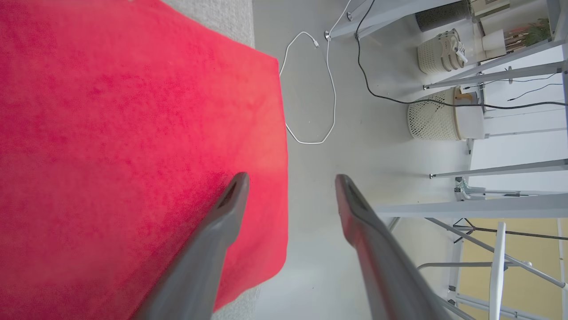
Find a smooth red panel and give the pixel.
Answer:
(111,134)

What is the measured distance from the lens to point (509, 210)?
1.603 feet
